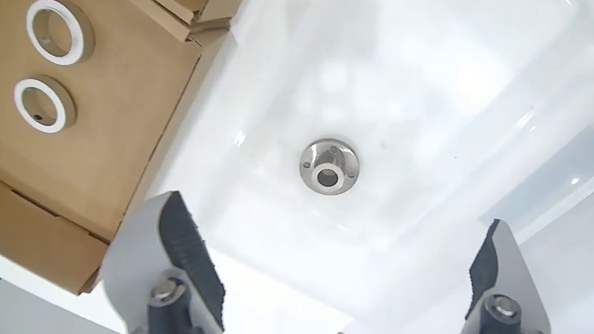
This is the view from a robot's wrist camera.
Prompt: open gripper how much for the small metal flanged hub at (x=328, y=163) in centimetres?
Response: 5.5

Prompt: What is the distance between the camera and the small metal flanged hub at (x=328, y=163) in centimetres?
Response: 26.0

